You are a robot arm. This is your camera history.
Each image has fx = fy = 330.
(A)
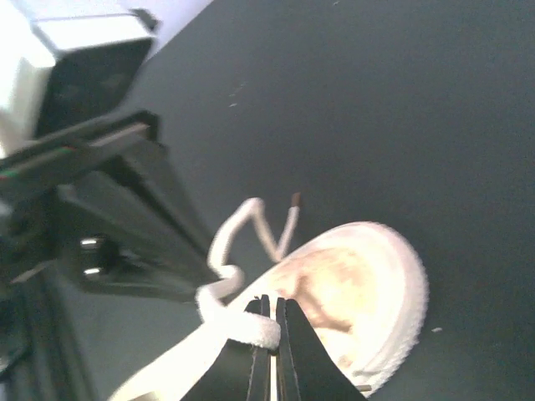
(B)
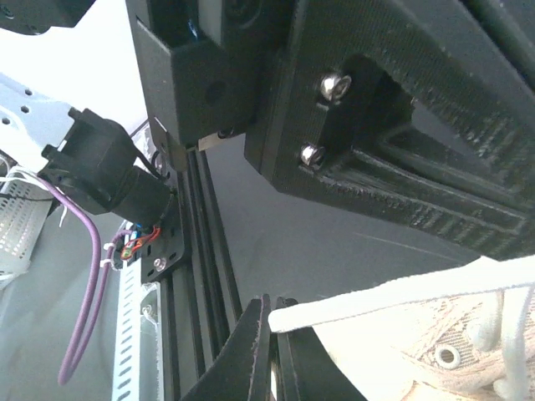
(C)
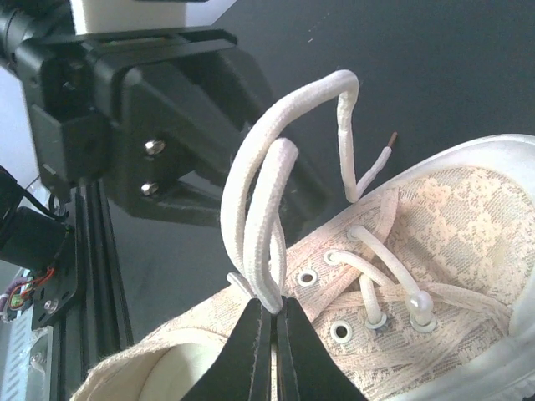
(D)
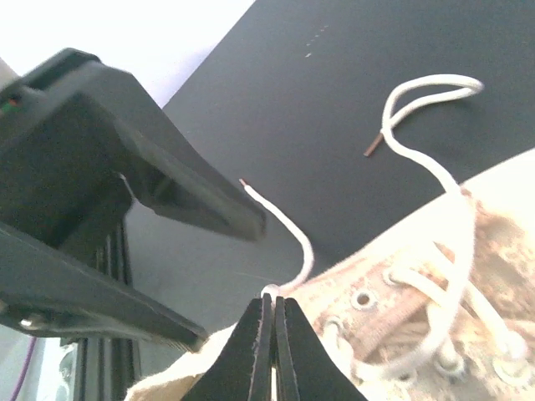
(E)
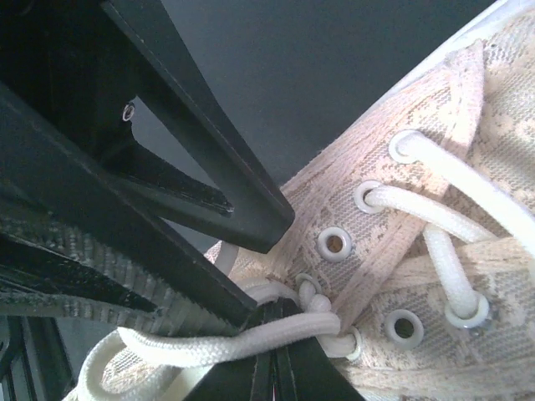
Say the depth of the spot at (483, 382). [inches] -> 2.6
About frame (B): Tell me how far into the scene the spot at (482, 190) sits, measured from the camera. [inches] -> 2.9
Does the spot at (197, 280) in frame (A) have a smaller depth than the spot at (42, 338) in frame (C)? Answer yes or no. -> yes
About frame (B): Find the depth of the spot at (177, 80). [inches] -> 2.8
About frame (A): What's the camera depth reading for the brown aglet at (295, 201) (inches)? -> 12.2
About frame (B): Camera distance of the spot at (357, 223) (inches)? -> 9.9
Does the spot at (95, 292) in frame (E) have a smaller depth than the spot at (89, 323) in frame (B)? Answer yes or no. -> yes
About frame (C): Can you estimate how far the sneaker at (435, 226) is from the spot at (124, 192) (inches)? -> 5.3
